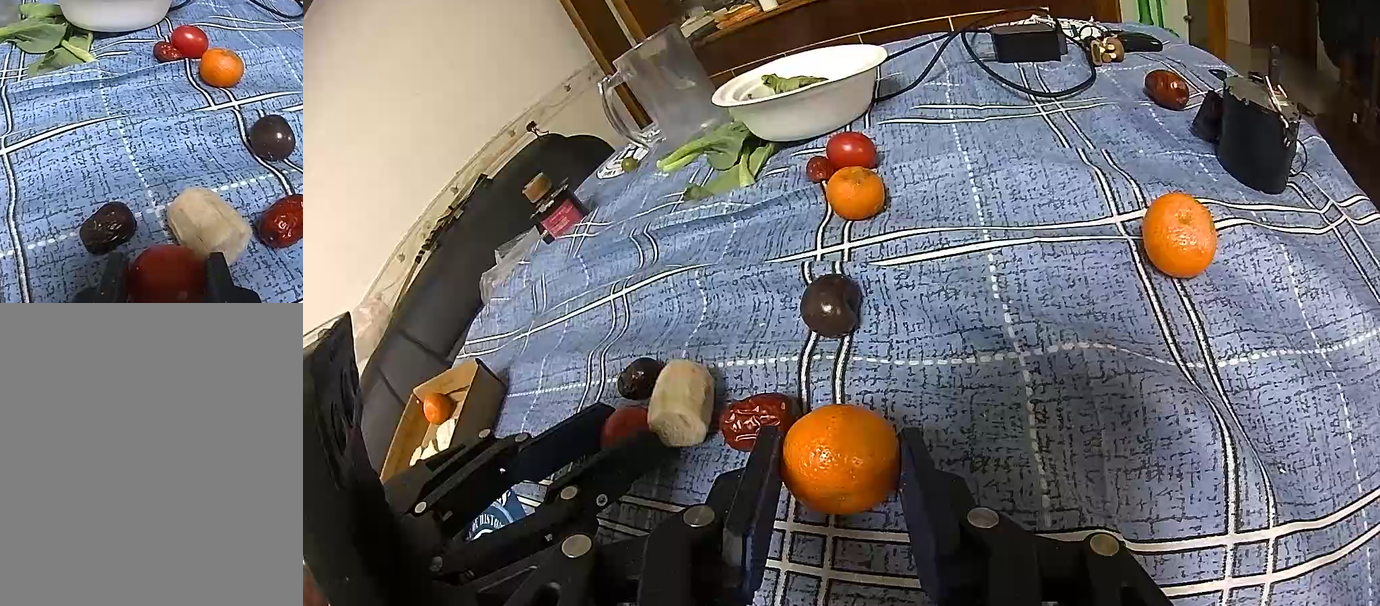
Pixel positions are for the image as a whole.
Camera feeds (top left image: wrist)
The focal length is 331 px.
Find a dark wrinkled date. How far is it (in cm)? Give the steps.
Position in the image: (108, 226)
Opposite edges: (82, 243), (132, 213)
Apparent span = sqrt((132 - 82)^2 + (243 - 213)^2) = 58 px
Physical span: about 2.7 cm
Depth = focal length * physical span / apparent span = 331 * 2.7 / 58 = 15.4 cm
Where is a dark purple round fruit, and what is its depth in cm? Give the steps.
Position in the image: (272, 137)
Opposite edges: (261, 117), (282, 160)
Apparent span = sqrt((282 - 261)^2 + (160 - 117)^2) = 48 px
Physical span: about 2.7 cm
Depth = focal length * physical span / apparent span = 331 * 2.7 / 48 = 18.6 cm
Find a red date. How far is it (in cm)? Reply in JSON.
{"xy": [287, 220], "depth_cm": 14.0}
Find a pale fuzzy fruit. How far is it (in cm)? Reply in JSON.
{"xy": [207, 223], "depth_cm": 13.1}
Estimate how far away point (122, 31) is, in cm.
30.0
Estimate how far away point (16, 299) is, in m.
0.131
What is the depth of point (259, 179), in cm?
17.5
